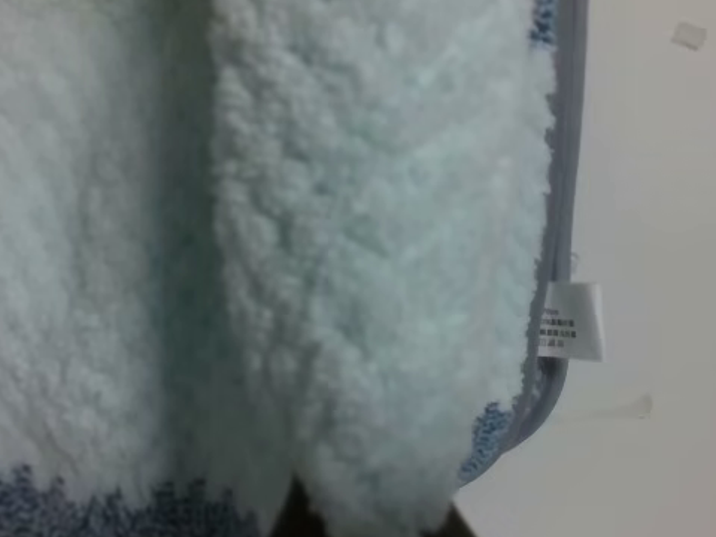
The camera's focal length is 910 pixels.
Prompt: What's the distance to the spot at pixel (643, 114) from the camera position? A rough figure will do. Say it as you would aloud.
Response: Twenty-five centimetres

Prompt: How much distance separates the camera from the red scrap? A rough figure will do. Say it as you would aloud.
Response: No red scrap in this image

